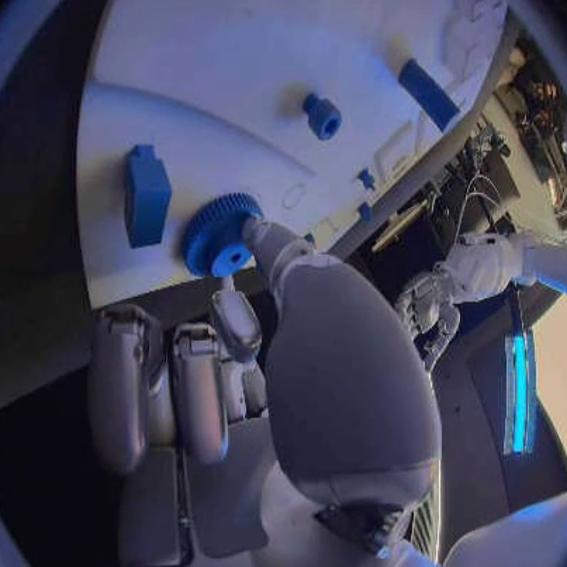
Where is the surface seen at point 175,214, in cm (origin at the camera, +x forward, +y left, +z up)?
(8.9, 5.7, 3.0)

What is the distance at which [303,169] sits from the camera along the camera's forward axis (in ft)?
0.432

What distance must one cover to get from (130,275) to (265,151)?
0.100m

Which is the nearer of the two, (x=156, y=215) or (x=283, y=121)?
(x=156, y=215)

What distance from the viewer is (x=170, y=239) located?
101mm

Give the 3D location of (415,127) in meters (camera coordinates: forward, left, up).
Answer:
(0.160, -0.149, 0.146)

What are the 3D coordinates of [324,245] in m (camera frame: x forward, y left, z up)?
(0.344, -0.075, 0.057)

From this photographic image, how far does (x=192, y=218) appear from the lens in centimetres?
10.1

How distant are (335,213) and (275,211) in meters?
0.122

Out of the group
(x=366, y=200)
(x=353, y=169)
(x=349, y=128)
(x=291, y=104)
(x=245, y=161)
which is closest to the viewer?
(x=291, y=104)

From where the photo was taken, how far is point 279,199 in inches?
5.66

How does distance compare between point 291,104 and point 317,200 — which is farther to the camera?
point 317,200

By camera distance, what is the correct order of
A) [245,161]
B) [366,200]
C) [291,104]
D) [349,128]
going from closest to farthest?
[291,104]
[245,161]
[349,128]
[366,200]

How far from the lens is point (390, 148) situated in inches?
6.52

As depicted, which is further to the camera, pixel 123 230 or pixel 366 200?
pixel 366 200

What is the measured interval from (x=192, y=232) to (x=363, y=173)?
183mm

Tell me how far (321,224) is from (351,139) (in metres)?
0.120

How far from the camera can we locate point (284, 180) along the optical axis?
130 mm

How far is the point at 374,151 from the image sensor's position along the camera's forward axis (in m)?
0.168

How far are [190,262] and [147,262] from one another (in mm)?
28

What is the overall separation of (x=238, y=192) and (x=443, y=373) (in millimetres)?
2613

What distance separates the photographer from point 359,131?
0.126m

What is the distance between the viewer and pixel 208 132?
68 mm
